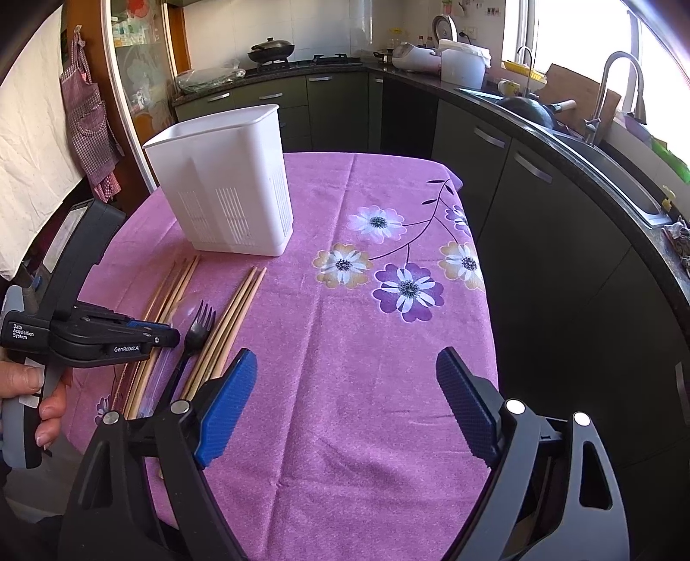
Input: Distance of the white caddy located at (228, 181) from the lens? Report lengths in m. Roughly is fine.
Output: The white caddy located at (228, 181) sits about 0.22 m away.
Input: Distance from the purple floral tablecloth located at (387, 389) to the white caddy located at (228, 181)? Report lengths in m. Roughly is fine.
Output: They're about 0.23 m apart.
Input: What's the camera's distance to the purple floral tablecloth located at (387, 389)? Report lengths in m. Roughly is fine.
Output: Its depth is about 0.20 m.
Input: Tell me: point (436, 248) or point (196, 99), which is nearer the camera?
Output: It looks like point (436, 248) is nearer.
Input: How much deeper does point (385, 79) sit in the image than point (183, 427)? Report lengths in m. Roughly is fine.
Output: Looks like 1.05 m.
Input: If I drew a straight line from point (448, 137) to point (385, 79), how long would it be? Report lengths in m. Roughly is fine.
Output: That's roughly 0.68 m.
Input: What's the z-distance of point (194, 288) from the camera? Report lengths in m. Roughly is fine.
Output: Estimated at 0.27 m.
